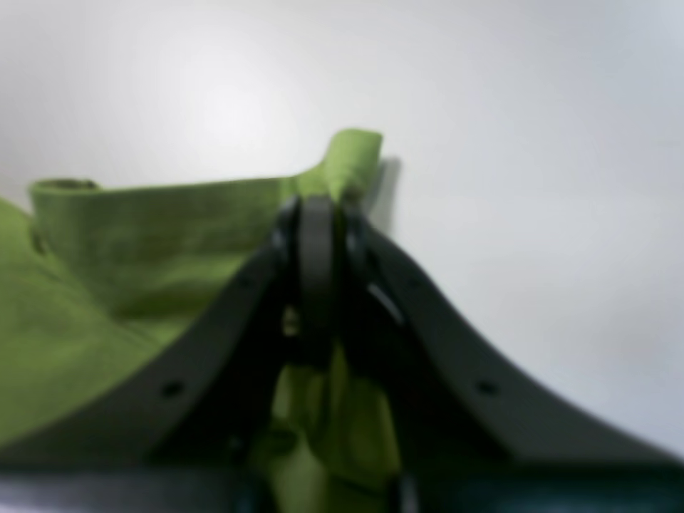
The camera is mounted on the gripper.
please estimate depth for the spot at (120, 363) -> Depth: 124 millimeters.
please estimate depth for the spot at (654, 344) -> Depth: 108 millimeters.
please estimate depth for the spot at (231, 146) -> Depth: 134 millimeters.
please estimate depth for the spot at (620, 45) -> Depth: 118 millimeters.
